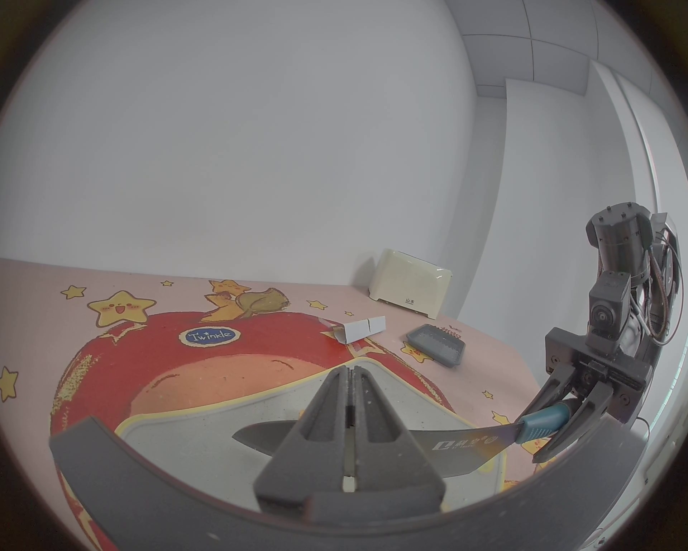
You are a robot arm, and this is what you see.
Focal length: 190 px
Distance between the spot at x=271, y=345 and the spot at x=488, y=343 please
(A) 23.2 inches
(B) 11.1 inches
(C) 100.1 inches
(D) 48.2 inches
A
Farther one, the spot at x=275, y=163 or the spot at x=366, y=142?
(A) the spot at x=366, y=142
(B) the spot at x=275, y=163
A
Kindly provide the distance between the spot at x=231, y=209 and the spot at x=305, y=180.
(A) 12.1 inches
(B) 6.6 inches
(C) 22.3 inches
B
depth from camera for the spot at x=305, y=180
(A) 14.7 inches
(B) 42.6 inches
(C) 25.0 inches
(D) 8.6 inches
A
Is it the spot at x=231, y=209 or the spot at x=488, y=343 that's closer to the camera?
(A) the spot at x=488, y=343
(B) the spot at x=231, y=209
B
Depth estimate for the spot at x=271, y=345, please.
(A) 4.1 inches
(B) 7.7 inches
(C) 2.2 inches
B
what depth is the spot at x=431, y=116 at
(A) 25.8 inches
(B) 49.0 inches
A
